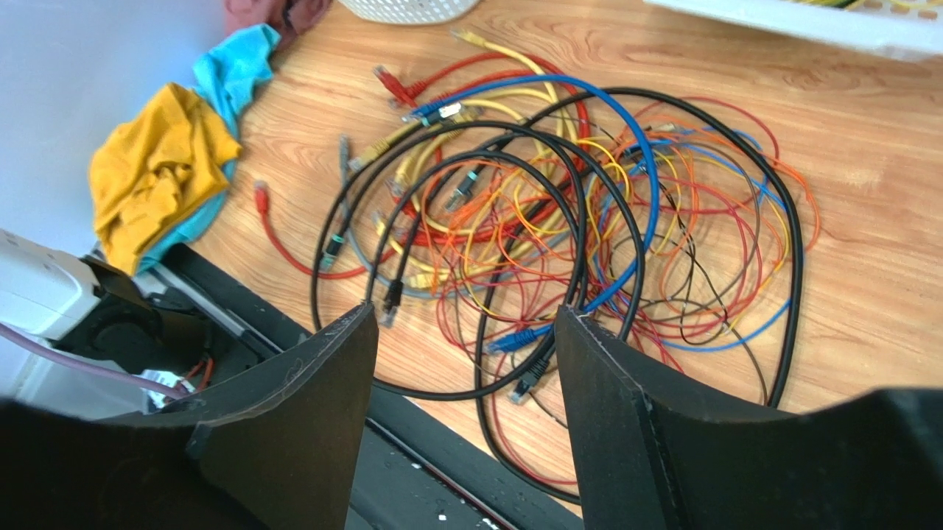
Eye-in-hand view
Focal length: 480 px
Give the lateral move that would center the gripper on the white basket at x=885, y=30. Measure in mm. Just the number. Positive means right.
+223

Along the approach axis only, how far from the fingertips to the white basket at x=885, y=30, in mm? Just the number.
173

